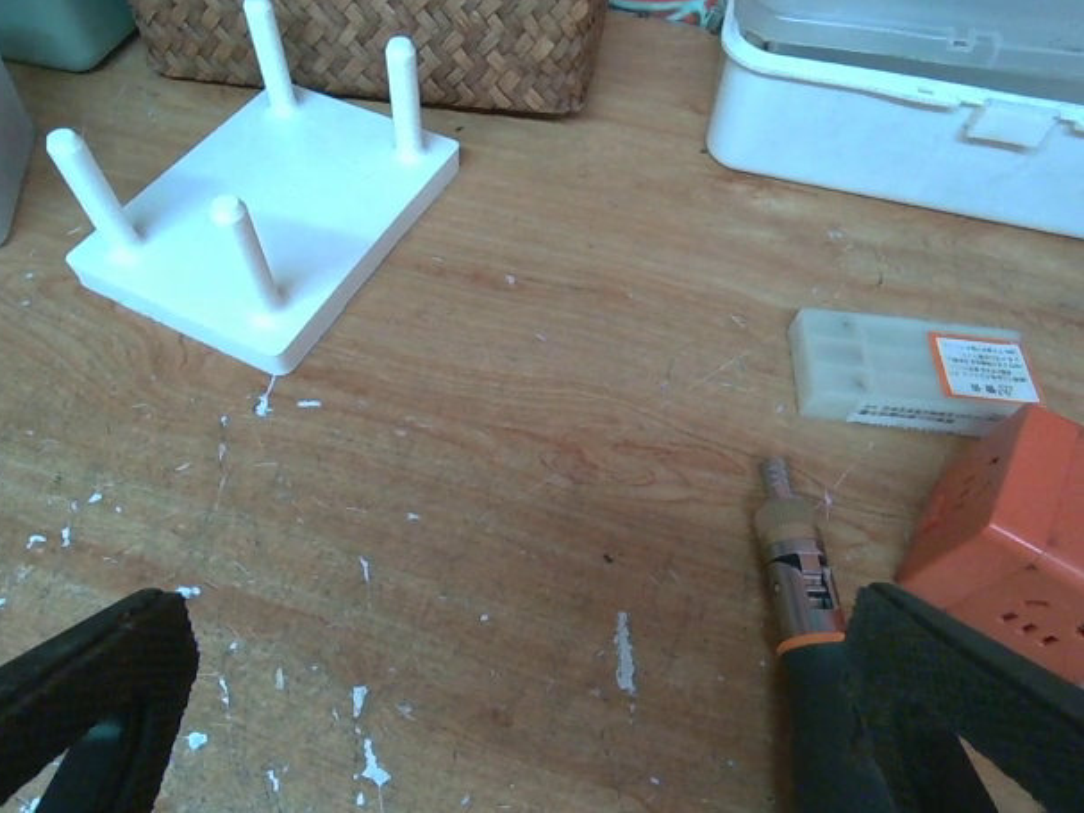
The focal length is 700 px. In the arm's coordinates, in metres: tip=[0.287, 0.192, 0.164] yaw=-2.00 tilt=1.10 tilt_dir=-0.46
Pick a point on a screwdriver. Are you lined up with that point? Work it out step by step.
Screwdriver: at (836, 778)
Going straight down, the gripper lands at: (498, 766)
Offset right in the image ≈ 0.097 m
Offset up in the image ≈ -0.005 m
Image right, in the arm's axes = (cos(yaw), sin(yaw)) = (cos(-2.00), sin(-2.00)) = (-0.416, -0.909)
Image up, in the arm's axes = (-sin(yaw), cos(yaw)) = (0.909, -0.416)
Move = offset right × image right + offset up × image up = 0.097 × (-0.416, -0.909) + (-0.005) × (0.909, -0.416) = (-0.045, -0.086) m
Target = tip + move = (0.287, 0.192) + (-0.045, -0.086) = (0.242, 0.106) m
Length of the move = √((-0.045)² + (-0.086)²) = 0.097 m
Lined up (within 0.02 m)? 0.097 ≥ 0.02, so no
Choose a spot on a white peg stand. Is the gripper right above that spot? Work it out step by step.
White peg stand: at (254, 240)
Going straight down, the gripper lands at: (498, 766)
Offset right in the image ≈ -0.098 m
Offset up in the image ≈ 0.168 m
Image right, in the arm's axes = (cos(yaw), sin(yaw)) = (cos(-2.00), sin(-2.00)) = (-0.416, -0.909)
Image up, in the arm's axes = (-sin(yaw), cos(yaw)) = (0.909, -0.416)
Move = offset right × image right + offset up × image up = -0.098 × (-0.416, -0.909) + 0.168 × (0.909, -0.416) = (0.193, 0.019) m
Target = tip + move = (0.287, 0.192) + (0.193, 0.019) = (0.480, 0.211) m
Length of the move = √(0.193² + 0.019²) = 0.194 m
Lined up (within 0.02 m)? 0.194 ≥ 0.02, so no
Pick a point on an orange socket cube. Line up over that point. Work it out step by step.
Orange socket cube: at (1000, 545)
Going straight down, the gripper lands at: (498, 766)
Offset right in the image ≈ 0.150 m
Offset up in the image ≈ 0.054 m
Image right, in the arm's axes = (cos(yaw), sin(yaw)) = (cos(-2.00), sin(-2.00)) = (-0.416, -0.909)
Image up, in the arm's axes = (-sin(yaw), cos(yaw)) = (0.909, -0.416)
Move = offset right × image right + offset up × image up = 0.150 × (-0.416, -0.909) + 0.054 × (0.909, -0.416) = (-0.013, -0.159) m
Target = tip + move = (0.287, 0.192) + (-0.013, -0.159) = (0.274, 0.033) m
Length of the move = √((-0.013)² + (-0.159)²) = 0.160 m
Lined up before the move (within 0.02 m)? 0.160 ≥ 0.02, so no
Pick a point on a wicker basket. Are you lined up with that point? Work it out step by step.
Wicker basket: at (504, 31)
Going straight down, the gripper lands at: (498, 766)
Offset right in the image ≈ -0.006 m
Offset up in the image ≈ 0.320 m
Image right, in the arm's axes = (cos(yaw), sin(yaw)) = (cos(-2.00), sin(-2.00)) = (-0.416, -0.909)
Image up, in the arm's axes = (-sin(yaw), cos(yaw)) = (0.909, -0.416)
Move = offset right × image right + offset up × image up = -0.006 × (-0.416, -0.909) + 0.320 × (0.909, -0.416) = (0.293, -0.128) m
Target = tip + move = (0.287, 0.192) + (0.293, -0.128) = (0.580, 0.064) m
Length of the move = √(0.293² + (-0.128)²) = 0.320 m
Lined up (within 0.02 m)? 0.320 ≥ 0.02, so no
